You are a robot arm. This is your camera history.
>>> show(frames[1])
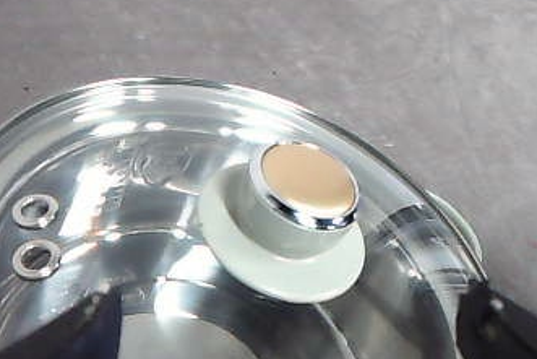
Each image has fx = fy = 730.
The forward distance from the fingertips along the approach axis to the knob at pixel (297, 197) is 12.0 cm.
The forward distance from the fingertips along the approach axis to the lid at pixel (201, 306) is 23.8 cm.
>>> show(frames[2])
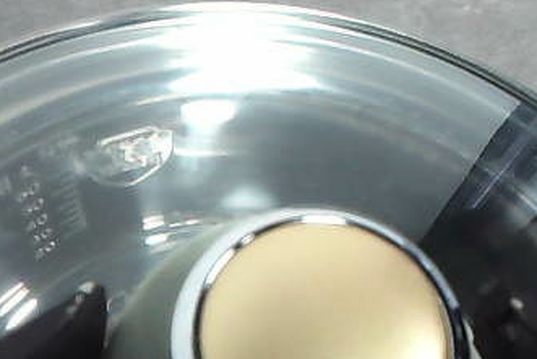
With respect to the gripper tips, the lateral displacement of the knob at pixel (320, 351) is 0.4 cm to the right.
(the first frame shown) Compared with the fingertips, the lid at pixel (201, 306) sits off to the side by 5.0 cm to the left.
